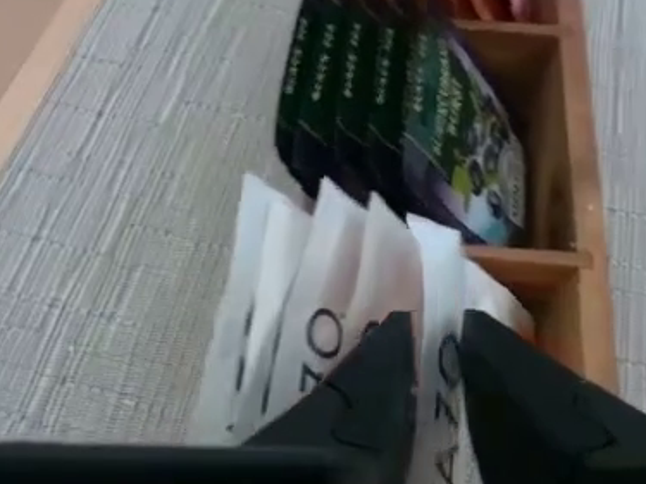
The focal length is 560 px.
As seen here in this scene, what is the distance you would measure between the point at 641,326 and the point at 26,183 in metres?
0.22

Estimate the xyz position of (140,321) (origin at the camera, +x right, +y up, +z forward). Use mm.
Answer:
(-59, -26, 186)

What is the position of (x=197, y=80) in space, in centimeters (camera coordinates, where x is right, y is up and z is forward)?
(-5.0, 6.5, 22.8)

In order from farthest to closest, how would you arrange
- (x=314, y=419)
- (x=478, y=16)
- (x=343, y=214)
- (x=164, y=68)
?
1. (x=164, y=68)
2. (x=478, y=16)
3. (x=343, y=214)
4. (x=314, y=419)

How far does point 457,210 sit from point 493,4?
7.8 centimetres

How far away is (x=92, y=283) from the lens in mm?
193

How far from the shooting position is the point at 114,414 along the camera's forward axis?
174 mm

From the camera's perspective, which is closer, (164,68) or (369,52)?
(369,52)

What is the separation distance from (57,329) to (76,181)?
0.183ft

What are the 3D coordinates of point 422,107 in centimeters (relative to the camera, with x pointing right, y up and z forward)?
(2.4, 3.3, 13.4)

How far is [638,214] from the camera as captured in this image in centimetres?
19.3

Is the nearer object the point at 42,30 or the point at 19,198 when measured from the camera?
the point at 19,198

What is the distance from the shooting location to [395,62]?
0.14 m

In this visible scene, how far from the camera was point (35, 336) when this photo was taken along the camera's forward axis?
7.31 inches

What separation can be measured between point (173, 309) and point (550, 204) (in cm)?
12.3

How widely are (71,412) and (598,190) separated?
0.17 metres

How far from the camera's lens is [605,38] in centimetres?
22.8

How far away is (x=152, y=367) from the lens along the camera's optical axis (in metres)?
0.18

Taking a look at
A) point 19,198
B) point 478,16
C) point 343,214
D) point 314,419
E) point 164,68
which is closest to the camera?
point 314,419

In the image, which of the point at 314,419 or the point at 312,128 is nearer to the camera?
the point at 314,419

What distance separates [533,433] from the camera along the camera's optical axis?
0.06 metres

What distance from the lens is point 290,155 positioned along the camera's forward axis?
13.7 cm

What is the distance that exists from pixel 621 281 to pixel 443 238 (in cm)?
9.7
